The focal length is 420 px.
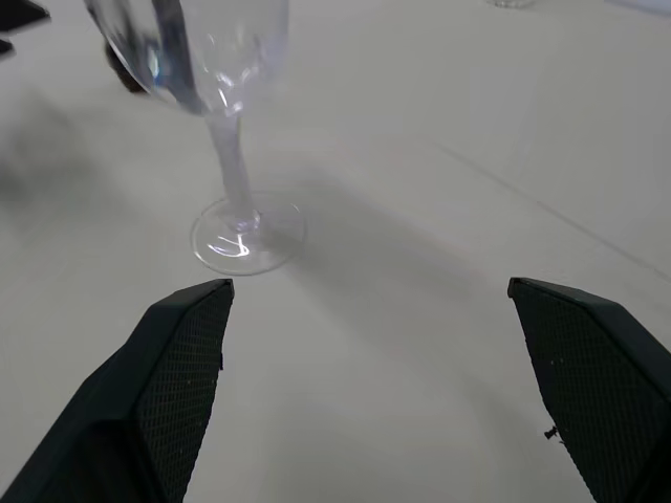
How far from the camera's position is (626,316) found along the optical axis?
0.071m

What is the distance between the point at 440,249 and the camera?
0.251 m

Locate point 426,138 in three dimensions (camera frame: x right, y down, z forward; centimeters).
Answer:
(7.8, -9.0, 33.2)

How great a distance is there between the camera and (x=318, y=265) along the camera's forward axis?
247 millimetres

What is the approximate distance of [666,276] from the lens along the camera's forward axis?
233 mm

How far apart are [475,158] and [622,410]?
0.903 feet

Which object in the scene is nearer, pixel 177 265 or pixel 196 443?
pixel 196 443

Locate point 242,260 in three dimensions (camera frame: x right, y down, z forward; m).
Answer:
(-0.052, 0.006, 0.250)

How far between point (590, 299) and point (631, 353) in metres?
0.016

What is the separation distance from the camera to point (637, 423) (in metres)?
0.061

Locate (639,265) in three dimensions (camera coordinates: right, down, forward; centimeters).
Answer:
(18.1, 0.9, 23.9)

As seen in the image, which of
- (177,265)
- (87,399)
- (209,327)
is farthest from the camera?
(177,265)

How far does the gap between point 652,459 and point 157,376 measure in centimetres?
7.4

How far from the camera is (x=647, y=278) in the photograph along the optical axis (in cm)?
23.3

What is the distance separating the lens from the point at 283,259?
25.0 centimetres

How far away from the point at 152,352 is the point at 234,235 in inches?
8.03

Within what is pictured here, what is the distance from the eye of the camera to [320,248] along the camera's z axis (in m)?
0.255

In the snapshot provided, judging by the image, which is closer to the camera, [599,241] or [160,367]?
[160,367]

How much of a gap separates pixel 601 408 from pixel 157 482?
0.073 metres

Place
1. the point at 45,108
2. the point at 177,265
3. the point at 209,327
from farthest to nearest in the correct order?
the point at 45,108 > the point at 177,265 > the point at 209,327

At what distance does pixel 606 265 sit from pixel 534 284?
0.616 ft

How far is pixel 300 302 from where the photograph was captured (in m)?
0.229

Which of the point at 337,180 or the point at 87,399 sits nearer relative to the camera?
the point at 87,399
